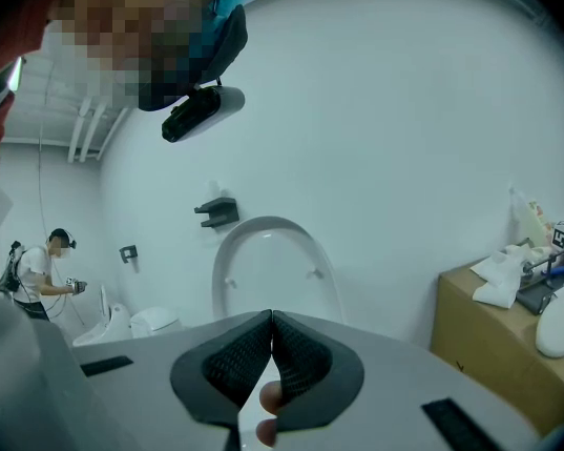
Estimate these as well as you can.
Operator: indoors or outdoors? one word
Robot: Indoors
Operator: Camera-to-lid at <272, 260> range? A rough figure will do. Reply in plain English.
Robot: From the viewpoint of this photo, the lid at <272, 260> is 43 cm away.
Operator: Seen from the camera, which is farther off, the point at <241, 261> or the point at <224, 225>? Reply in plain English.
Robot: When the point at <241, 261> and the point at <224, 225> are compared by camera distance, the farther is the point at <224, 225>.
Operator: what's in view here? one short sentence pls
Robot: A toilet with its lid up, dark wall-mounted brackets, a cardboard box with items on top, black gripper fingers, and people wearing gear, one of them in the background by more toilets.
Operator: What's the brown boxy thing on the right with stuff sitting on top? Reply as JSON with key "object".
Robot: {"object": "cardboard box"}
